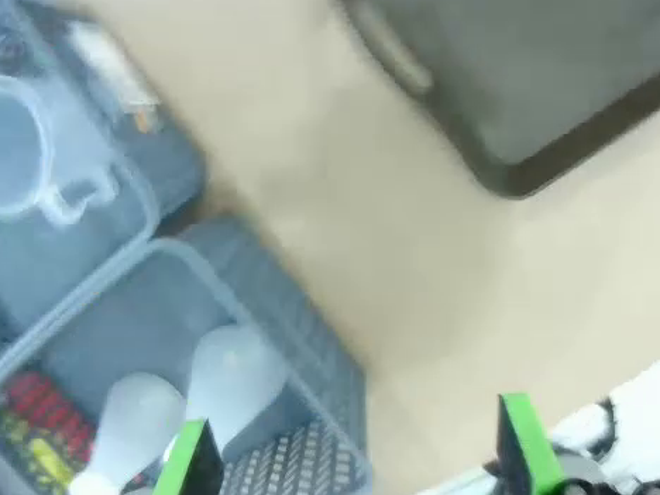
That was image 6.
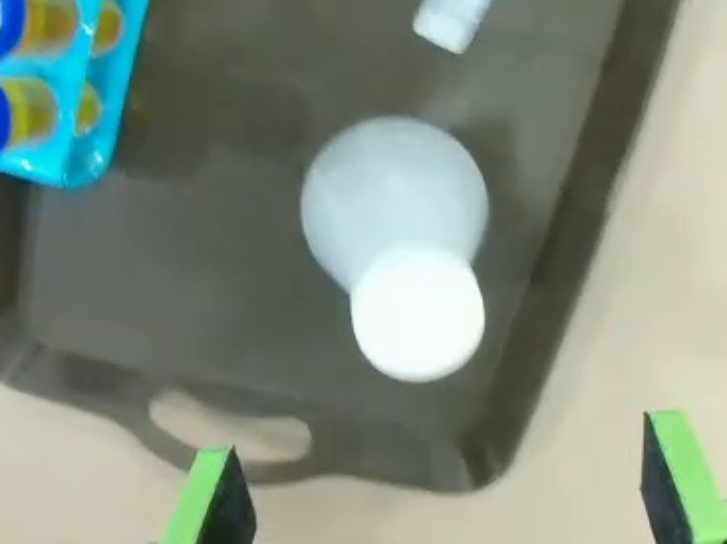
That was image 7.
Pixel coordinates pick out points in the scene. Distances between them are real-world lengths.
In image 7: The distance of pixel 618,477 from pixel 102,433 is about 29.8cm.
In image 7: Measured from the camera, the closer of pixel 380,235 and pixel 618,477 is pixel 380,235.
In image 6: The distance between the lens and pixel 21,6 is 26.5cm.
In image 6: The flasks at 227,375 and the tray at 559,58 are 34.9cm apart.
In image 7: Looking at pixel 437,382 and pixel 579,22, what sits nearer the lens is pixel 579,22.
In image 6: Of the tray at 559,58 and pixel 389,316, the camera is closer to the tray at 559,58.
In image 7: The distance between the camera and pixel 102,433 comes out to 38.2cm.
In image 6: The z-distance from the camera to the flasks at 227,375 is 38.3cm.
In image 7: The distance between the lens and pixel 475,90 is 31.8cm.
